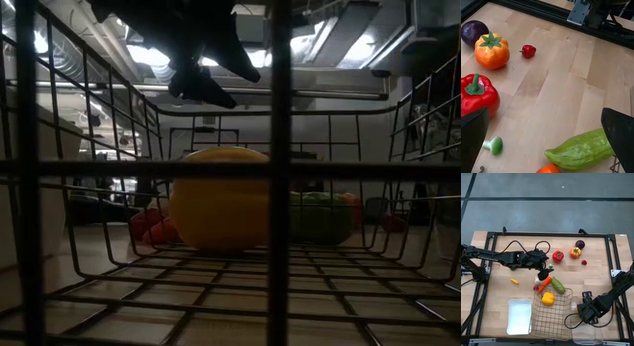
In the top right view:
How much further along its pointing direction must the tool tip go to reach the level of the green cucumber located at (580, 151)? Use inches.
3.6
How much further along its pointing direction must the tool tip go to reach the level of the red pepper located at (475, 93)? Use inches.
4.7
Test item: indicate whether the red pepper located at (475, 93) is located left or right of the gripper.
left
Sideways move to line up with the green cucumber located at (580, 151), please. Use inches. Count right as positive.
2.5
